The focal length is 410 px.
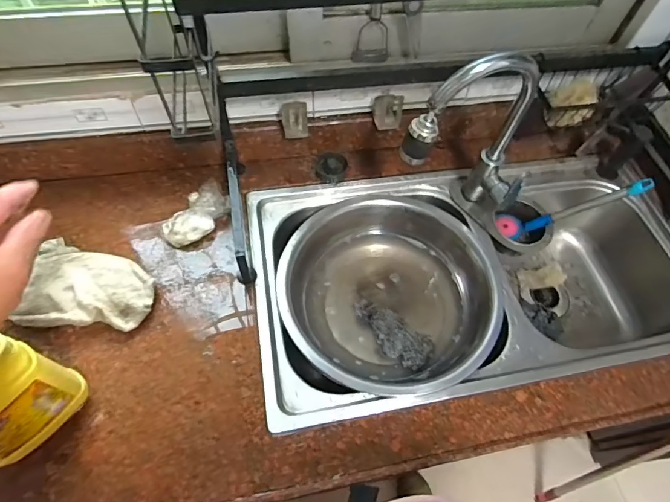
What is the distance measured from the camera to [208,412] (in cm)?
58.1

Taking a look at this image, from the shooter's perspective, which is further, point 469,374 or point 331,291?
point 331,291

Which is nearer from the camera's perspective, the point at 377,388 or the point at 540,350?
the point at 377,388

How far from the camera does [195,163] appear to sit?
0.791m

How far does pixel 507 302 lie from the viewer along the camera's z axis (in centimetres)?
69.7

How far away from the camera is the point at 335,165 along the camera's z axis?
79.7 cm

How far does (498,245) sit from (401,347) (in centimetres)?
27.9

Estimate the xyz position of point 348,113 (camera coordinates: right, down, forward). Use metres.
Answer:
(0.026, -0.263, 0.793)

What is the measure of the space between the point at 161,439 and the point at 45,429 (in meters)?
0.139

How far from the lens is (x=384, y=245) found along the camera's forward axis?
83.5 centimetres

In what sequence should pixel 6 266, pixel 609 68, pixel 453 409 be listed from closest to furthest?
pixel 6 266
pixel 453 409
pixel 609 68

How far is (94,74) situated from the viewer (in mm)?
675

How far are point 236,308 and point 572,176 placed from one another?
28.59 inches

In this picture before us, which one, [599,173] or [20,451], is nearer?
[20,451]

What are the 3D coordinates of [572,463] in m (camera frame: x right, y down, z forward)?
(0.709, 0.632, 1.212)

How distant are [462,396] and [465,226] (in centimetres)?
32.5

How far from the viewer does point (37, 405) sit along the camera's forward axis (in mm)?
495

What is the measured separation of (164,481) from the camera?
1.770 ft

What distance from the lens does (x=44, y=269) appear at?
2.050 feet

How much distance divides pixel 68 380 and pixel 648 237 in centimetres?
102.4

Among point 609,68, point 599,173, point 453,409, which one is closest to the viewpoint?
point 453,409

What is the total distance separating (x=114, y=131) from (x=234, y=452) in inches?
22.07

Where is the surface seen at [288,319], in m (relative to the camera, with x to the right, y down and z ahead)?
(-0.073, 0.109, 0.665)
